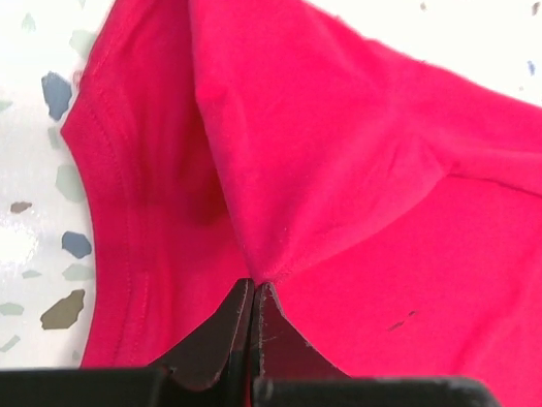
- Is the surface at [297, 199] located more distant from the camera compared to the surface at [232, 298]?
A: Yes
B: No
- A
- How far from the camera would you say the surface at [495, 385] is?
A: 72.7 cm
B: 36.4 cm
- B
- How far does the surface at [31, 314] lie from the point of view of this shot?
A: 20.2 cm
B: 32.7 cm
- A
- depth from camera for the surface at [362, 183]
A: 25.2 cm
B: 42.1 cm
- A
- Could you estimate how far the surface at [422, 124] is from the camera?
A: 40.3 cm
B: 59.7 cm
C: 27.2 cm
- C
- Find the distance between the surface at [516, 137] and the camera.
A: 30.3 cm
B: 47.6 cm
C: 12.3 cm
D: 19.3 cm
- A
